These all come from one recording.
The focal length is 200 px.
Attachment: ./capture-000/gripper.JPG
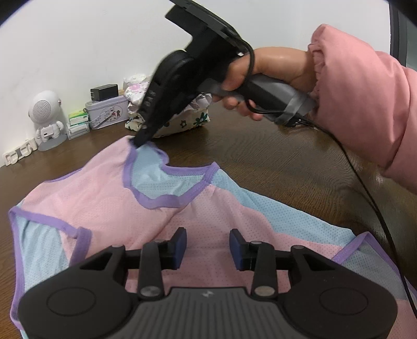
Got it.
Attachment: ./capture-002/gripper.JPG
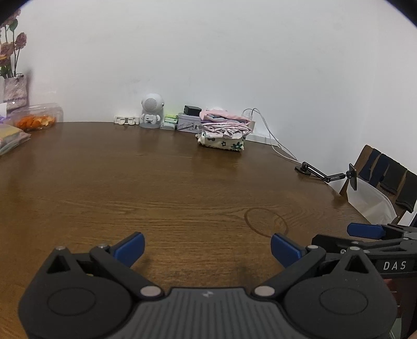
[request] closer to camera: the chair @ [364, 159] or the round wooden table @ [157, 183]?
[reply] The round wooden table
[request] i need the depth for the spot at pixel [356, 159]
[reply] About 1039 millimeters
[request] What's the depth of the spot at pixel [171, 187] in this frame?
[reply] About 353 millimeters
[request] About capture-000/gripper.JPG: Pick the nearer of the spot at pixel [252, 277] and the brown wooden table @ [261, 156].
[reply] The spot at pixel [252, 277]
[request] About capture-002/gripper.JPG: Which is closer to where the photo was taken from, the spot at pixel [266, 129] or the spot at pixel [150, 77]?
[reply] The spot at pixel [150, 77]
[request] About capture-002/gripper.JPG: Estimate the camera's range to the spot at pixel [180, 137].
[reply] About 645 millimeters
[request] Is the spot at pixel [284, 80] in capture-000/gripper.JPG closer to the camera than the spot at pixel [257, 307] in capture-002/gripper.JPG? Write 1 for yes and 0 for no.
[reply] 0
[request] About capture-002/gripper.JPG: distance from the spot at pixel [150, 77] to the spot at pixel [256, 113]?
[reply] About 484 millimeters
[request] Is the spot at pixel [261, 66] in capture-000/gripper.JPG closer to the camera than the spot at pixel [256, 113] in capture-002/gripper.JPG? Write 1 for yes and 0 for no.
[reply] 1
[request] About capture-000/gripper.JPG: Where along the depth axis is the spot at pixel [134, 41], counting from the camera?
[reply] About 389 millimeters
